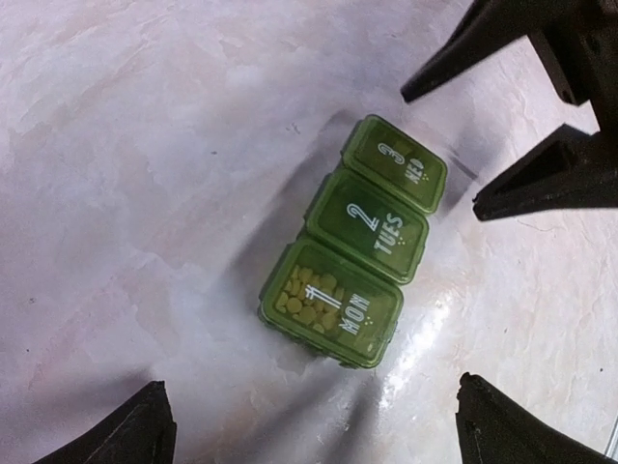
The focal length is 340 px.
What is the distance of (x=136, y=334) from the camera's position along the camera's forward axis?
0.101m

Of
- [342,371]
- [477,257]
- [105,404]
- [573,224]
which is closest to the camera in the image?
[105,404]

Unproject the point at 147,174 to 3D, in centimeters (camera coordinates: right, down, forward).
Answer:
(-6.2, -2.2, 11.9)

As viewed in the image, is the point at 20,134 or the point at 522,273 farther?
the point at 522,273

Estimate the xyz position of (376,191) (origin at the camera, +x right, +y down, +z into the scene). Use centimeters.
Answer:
(2.3, -1.4, 11.5)

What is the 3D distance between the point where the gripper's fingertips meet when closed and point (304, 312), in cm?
2.8

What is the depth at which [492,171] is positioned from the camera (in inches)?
6.84

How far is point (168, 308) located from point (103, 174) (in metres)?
0.058

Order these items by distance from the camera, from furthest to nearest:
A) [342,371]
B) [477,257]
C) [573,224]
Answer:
[573,224]
[477,257]
[342,371]

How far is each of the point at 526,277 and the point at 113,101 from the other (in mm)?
221

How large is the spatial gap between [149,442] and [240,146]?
4.39 inches

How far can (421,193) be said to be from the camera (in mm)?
120

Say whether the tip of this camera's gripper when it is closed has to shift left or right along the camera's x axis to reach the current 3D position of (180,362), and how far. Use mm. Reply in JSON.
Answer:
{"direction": "left", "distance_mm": 44}

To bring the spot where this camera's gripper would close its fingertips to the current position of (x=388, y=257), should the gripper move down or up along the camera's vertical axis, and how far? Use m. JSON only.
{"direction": "up", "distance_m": 0.043}

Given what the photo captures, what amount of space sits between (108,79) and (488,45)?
0.156 metres

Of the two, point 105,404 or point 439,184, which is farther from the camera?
point 439,184

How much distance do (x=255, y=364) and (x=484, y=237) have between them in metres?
0.124

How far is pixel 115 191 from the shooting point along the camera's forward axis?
11.3 centimetres

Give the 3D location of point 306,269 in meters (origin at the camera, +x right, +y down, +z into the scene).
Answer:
(-0.001, 0.011, 0.099)

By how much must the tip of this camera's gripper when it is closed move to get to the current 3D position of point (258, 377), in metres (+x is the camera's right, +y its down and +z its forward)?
(-0.019, -0.002, 0.014)

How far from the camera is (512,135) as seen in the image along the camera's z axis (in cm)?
19.3

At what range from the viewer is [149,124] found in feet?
0.409

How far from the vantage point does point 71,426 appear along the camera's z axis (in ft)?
0.272

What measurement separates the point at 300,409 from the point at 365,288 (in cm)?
4.9

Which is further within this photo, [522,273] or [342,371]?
[522,273]

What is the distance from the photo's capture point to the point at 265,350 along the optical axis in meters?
0.112

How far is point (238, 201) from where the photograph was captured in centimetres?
12.6
